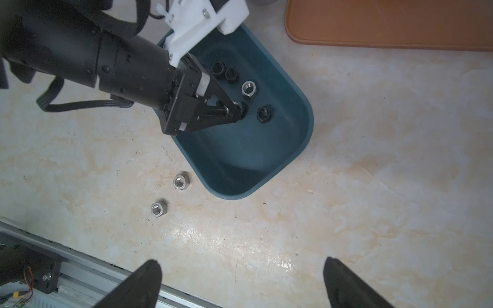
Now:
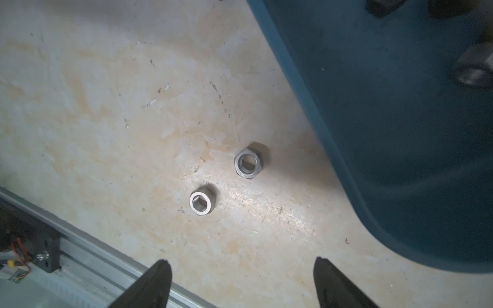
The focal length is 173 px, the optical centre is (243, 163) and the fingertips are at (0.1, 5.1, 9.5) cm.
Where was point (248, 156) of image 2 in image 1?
[179, 178]
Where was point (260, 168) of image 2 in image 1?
[187, 184]
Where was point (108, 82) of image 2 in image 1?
[109, 151]
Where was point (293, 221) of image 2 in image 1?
[208, 211]
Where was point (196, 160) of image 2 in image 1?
[155, 186]
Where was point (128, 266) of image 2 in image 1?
[111, 271]
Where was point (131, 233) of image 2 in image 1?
[115, 243]
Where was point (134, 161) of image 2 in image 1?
[120, 193]
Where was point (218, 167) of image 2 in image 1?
[167, 188]
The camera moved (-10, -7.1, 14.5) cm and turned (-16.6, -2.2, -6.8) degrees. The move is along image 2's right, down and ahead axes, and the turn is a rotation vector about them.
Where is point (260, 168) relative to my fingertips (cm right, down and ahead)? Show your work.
In image 1: (187, 184)
Lens distortion: small
Corrected for the turn = (187, 184) rotated by (16.6, 2.2, 6.8) degrees = (195, 127)
Disparity in x = 195 - 260 = -65 px
Pixels from centre = 195 - 243 = -48 px
Depth = (focal length * move right - pixels from centre * move ahead) / disparity = (173 * (-10) - (-48) * 14.5) / (-65) = (-1730 - (-696)) / (-65) = -1034 / (-65) = 15.9 cm
Right of the camera = (x - centre x) * depth / focal length = (260 - 243) * 15.9 / 173 = 1.6 cm
Down from the camera = (y - centre y) * depth / focal length = (168 - 163) * 15.9 / 173 = 0.5 cm
From the fingertips = (right, down, depth) - fingertips = (1.6, 0.5, 15.9) - (0.1, 5.1, 9.5) = (1.5, -4.6, 6.4) cm
Between the fingers? no
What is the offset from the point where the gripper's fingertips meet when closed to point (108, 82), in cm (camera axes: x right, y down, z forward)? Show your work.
In image 1: (109, 151)
Lens distortion: small
Corrected for the turn = (109, 151) rotated by (16.6, 2.2, 6.8) degrees = (115, 83)
Disparity in x = 115 - 108 = 7 px, too small to triangulate
Depth by eye ~ 18.7 cm
Right of the camera ~ -14.5 cm
Down from the camera ~ -8.3 cm
From the fingertips = (right, down, depth) - fingertips = (-14.5, -8.3, 18.7) - (0.1, 5.1, 9.5) = (-14.6, -13.4, 9.2) cm
Between the fingers? no
